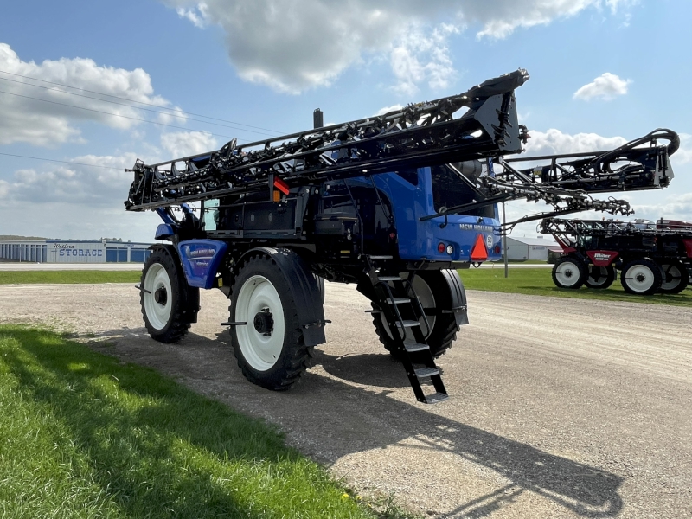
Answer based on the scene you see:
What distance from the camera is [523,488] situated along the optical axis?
3.54 meters

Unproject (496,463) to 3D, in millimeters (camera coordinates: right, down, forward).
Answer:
(1114, 1504, 3945)

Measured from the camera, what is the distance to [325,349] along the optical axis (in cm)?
826

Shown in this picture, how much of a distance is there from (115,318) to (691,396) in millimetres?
9968

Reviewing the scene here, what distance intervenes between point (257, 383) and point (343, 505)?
290 cm

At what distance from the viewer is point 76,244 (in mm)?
59844

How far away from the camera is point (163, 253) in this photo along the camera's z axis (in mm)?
8570

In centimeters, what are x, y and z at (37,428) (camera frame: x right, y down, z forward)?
(-221, 121, 383)

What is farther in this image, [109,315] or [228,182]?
[109,315]

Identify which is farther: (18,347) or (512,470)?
(18,347)

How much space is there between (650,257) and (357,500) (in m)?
20.5

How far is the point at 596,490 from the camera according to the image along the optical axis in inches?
140

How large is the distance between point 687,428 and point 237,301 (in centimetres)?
476

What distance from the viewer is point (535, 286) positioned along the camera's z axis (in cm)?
2238

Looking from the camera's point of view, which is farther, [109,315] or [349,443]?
[109,315]

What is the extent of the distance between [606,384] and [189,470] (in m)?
5.10

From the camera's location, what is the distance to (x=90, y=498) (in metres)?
2.91

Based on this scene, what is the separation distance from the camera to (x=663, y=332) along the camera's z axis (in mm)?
10602

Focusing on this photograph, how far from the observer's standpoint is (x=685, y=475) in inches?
150

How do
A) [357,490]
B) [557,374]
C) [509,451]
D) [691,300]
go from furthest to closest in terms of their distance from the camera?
[691,300], [557,374], [509,451], [357,490]

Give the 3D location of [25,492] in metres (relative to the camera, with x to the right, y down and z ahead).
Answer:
(-1.73, 1.26, 2.88)

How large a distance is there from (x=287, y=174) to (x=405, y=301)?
78.3 inches

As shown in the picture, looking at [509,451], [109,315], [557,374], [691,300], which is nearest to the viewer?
[509,451]
